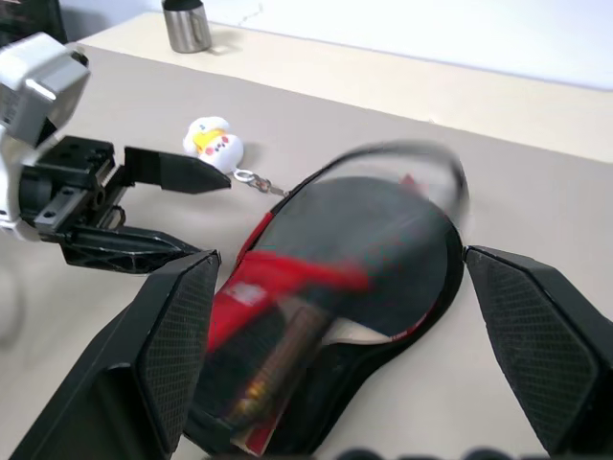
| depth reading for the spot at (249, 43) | 69.1 cm |
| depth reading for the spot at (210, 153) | 37.4 cm |
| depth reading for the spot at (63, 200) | 21.6 cm |
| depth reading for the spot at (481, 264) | 9.7 cm |
